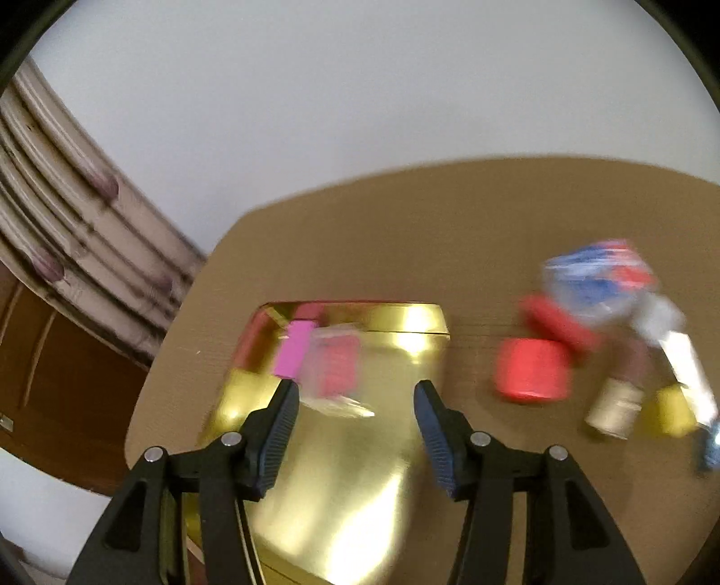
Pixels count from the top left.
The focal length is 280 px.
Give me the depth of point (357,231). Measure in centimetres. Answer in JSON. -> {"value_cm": 36.1}
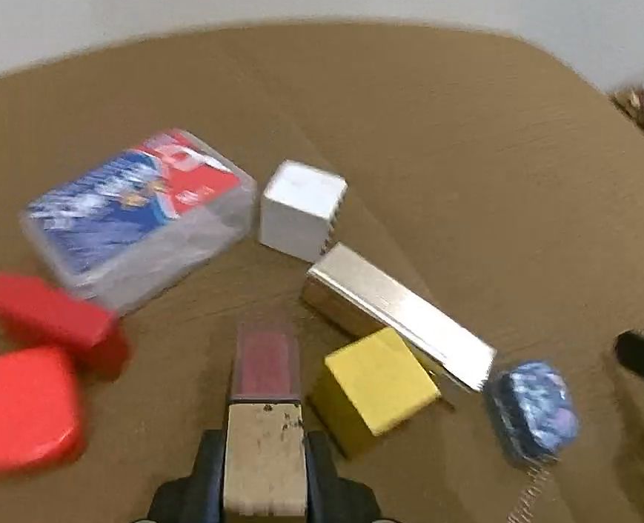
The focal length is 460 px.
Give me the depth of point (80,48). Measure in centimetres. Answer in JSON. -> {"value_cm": 33.8}
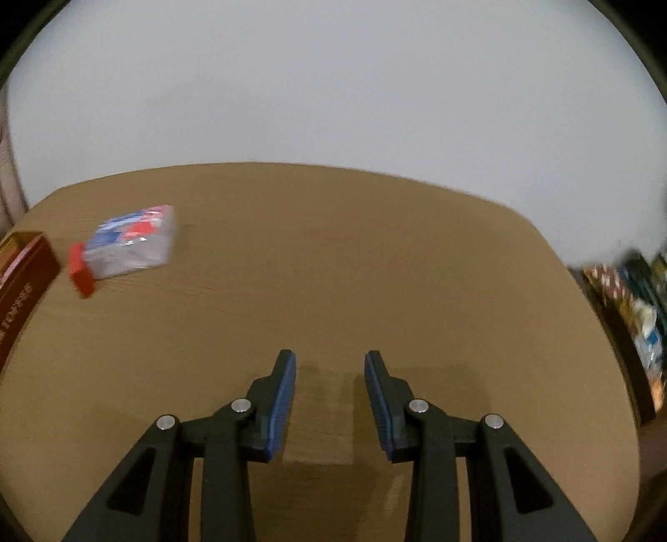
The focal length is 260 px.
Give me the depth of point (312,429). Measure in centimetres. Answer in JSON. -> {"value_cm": 11.6}
